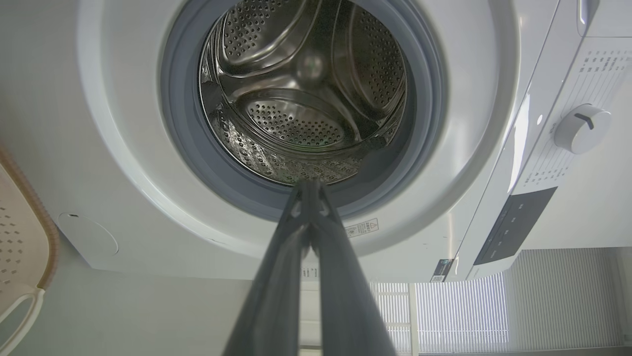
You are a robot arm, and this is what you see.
which one is more distant the surface at (117, 214) or the drum at (306, 93)
Use a full sentence.
Between the surface at (117, 214) and the drum at (306, 93), the one lying at greater depth is the drum at (306, 93).
how far away is the surface at (44, 188) from the camera in this shot
Use a full sentence.
From the viewpoint of this photo, the surface at (44, 188) is 365 millimeters away.
Is the surface at (123, 56) farther from the camera than the surface at (443, 203), or is it the other way around? Use a full sentence.
Of the surface at (123, 56) and the surface at (443, 203), the more distant from the viewpoint is the surface at (443, 203).
Guess how far the surface at (443, 71) is from the lens. Use a full sentence.
The z-distance from the camera to the surface at (443, 71) is 265 millimeters.
The surface at (436, 189) is how far from the camera? Tell me briefly.
The surface at (436, 189) sits 345 millimeters from the camera.
distance from camera to the surface at (464, 204)? Use a full sentence.
Relative to the camera, the surface at (464, 204) sits at a depth of 341 millimeters.
Determine the distance from the surface at (443, 71) to the drum at (306, 93). Use a full sentence.
Measured point to point, the surface at (443, 71) and the drum at (306, 93) are 448 millimeters apart.
